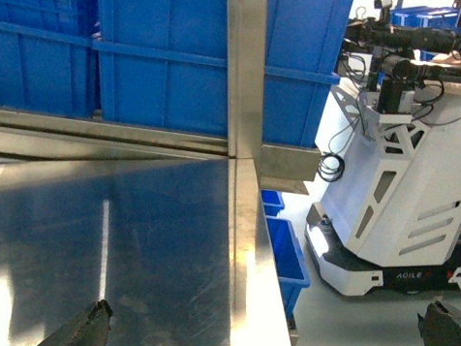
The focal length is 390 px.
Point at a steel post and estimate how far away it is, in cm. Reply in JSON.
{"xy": [248, 71], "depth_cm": 67.6}
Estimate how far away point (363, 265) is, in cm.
152.0
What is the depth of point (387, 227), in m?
1.445
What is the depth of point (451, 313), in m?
0.089
